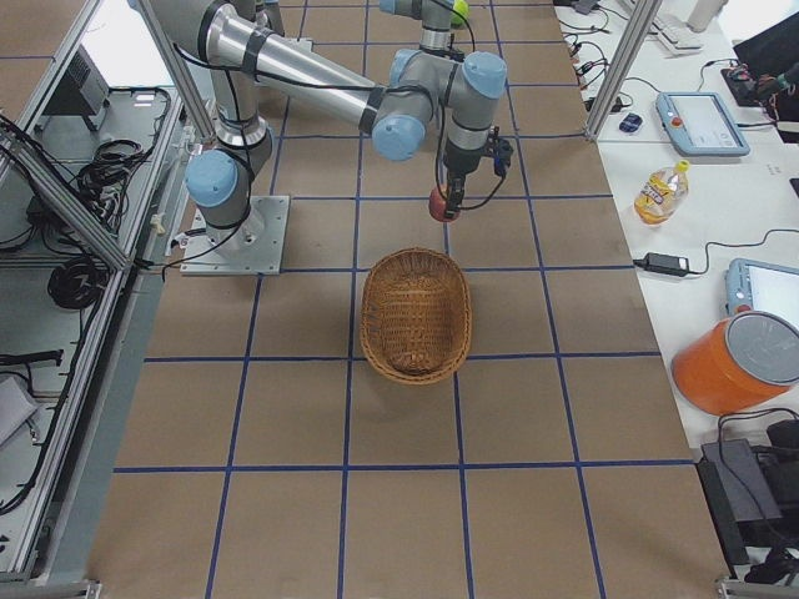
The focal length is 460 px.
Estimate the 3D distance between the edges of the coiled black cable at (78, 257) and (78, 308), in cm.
23.6
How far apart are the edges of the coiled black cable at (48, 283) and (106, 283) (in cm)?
23.4
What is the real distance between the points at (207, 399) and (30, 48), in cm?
149.6
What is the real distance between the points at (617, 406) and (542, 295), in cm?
30.2
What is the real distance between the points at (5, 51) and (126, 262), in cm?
82.1
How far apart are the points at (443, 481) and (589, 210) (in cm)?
81.8
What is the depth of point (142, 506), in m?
0.909
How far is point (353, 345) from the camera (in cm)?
107.9
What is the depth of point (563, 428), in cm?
97.7
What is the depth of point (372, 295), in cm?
108.0
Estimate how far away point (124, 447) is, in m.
0.959
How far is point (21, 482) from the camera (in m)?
1.544
